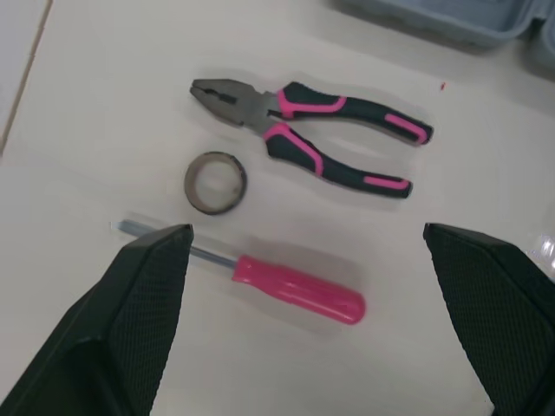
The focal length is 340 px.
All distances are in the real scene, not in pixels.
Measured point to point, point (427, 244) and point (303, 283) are 11 cm apart.
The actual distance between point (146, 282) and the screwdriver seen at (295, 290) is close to 15 cm.
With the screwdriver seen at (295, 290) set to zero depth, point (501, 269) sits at -14 cm.
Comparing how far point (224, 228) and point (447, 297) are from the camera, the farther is point (224, 228).
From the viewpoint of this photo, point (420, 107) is 21 cm away.
